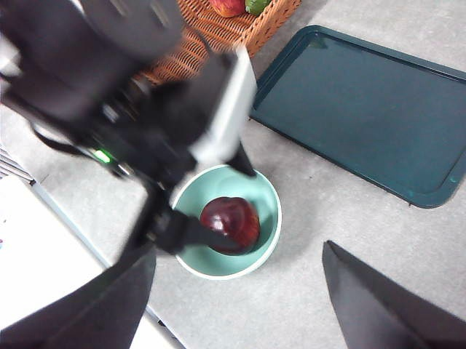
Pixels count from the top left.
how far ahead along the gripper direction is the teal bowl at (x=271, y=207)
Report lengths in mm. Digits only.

208

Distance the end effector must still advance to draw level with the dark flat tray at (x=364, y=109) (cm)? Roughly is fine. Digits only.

29

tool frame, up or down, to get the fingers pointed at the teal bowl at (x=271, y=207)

down

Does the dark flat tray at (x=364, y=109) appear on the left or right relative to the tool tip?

right

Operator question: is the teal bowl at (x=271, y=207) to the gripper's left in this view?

no

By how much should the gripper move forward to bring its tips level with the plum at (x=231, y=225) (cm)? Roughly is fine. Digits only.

17

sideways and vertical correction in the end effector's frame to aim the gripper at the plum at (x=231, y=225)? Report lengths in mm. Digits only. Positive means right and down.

(-8, 89)

